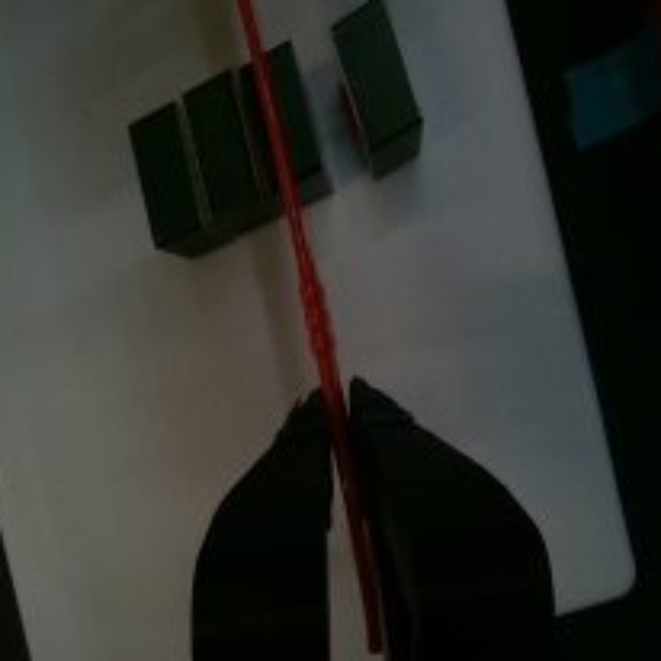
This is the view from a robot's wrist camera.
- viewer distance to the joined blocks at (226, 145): 0.19m
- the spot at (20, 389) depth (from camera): 0.24m
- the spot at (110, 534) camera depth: 0.24m
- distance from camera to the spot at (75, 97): 0.24m
